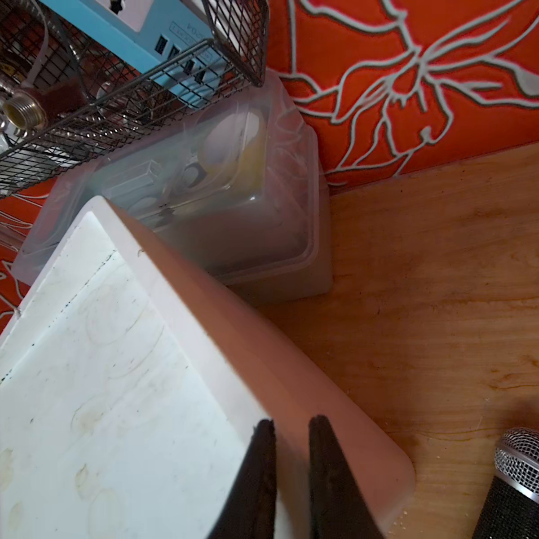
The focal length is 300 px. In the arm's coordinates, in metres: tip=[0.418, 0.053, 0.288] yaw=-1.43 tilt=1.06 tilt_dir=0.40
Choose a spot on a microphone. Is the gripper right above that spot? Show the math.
Microphone: pixel (531, 487)
Where the gripper would land: (295, 435)
Error right in the image ≈ 0.095 m
Error up in the image ≈ -0.023 m
Image right, in the arm's axes = (cos(yaw), sin(yaw)) = (cos(-1.43), sin(-1.43)) = (0.140, -0.990)
Image up, in the arm's axes = (-sin(yaw), cos(yaw)) = (0.990, 0.140)
Move = error right × image right + error up × image up = 0.095 × (0.140, -0.990) + (-0.023) × (0.990, 0.140) = (-0.009, -0.097) m
Target = tip + move = (0.418, 0.053) + (-0.009, -0.097) = (0.409, -0.044) m
Length of the move = √((-0.009)² + (-0.097)²) = 0.097 m
Lined up (within 0.02 m)? 0.097 ≥ 0.02, so no
